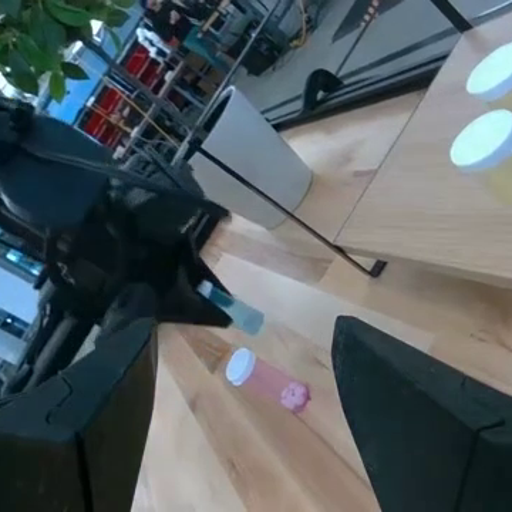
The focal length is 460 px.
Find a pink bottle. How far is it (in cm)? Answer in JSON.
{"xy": [252, 374], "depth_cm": 33.3}
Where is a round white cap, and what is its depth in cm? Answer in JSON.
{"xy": [489, 140], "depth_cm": 18.0}
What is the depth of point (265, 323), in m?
0.471
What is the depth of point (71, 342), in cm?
120.5
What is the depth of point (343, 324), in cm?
10.2
